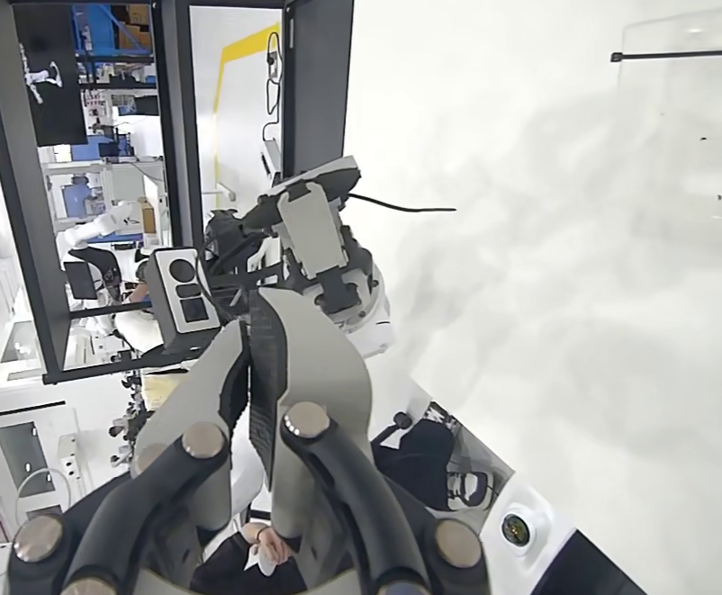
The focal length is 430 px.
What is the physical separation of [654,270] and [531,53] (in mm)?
172

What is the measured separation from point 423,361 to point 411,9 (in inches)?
14.16

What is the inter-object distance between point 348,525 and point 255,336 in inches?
2.06

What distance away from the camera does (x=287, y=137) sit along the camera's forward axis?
109.0cm

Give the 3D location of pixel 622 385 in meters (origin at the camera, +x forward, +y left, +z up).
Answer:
(0.321, -0.167, -0.060)

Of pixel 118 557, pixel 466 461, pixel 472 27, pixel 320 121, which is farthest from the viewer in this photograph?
pixel 466 461

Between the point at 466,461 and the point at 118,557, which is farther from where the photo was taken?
the point at 466,461

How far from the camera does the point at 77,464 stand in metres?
4.007

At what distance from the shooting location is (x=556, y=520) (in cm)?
60.9

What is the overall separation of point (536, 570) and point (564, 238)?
517 mm

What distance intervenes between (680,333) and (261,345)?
27.5 centimetres

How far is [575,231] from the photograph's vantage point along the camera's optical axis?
333mm

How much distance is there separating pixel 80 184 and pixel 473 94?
151.74 inches

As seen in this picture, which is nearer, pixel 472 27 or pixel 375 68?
pixel 472 27

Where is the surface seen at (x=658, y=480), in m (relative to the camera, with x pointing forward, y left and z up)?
(0.308, -0.184, -0.116)

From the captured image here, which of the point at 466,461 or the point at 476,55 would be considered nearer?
the point at 476,55

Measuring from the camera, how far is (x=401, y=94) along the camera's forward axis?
1.520ft

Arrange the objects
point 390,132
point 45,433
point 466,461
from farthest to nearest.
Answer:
point 45,433 > point 466,461 > point 390,132

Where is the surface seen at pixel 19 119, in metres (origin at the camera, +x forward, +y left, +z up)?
(0.650, 0.611, 0.320)

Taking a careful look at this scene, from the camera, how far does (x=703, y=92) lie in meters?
0.254

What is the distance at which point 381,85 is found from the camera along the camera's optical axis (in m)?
0.488

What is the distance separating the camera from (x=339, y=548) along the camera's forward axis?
0.073 meters

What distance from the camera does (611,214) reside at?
1.014 ft
